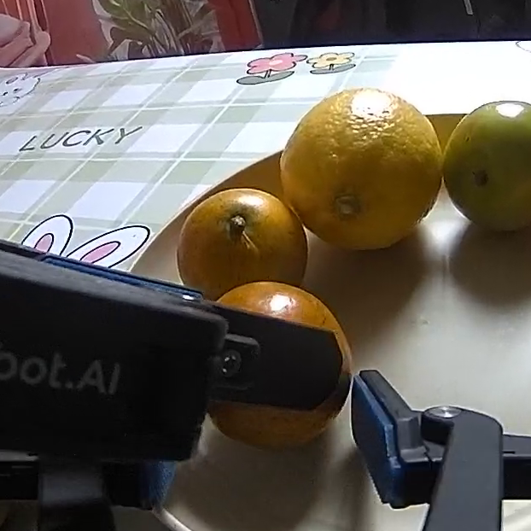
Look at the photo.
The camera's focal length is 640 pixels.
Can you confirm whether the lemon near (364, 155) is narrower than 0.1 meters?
yes

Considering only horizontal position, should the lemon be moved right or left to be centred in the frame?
left

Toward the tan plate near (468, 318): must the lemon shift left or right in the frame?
right

